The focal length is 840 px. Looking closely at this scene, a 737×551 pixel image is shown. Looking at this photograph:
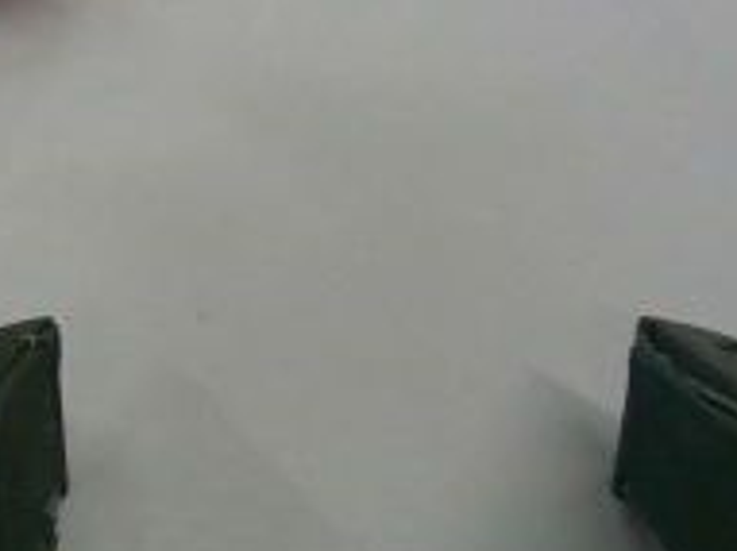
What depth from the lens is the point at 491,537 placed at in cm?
11.6

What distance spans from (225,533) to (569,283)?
0.066 meters

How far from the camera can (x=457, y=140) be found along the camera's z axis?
15.3 cm

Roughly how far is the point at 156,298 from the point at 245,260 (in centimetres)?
1.5

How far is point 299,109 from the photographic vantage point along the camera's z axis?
153 millimetres

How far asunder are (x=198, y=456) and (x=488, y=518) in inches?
1.64

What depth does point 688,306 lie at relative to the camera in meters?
0.139

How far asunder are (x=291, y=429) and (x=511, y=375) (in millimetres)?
35

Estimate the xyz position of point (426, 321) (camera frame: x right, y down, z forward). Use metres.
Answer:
(0.008, 0.007, 0.131)

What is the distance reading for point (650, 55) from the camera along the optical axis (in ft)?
0.547

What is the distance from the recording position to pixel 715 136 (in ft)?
0.518

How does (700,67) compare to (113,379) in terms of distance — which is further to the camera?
(700,67)

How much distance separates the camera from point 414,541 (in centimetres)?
11.5

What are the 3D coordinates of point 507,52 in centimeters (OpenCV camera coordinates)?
(2.5, -4.1, 16.3)

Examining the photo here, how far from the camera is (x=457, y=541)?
0.115 metres

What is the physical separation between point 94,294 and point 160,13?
0.068 meters

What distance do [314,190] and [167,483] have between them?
0.183 feet

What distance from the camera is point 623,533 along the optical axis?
0.118 meters

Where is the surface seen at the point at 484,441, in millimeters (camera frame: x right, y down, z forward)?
(17, 24, 124)

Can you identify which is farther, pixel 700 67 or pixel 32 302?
pixel 700 67
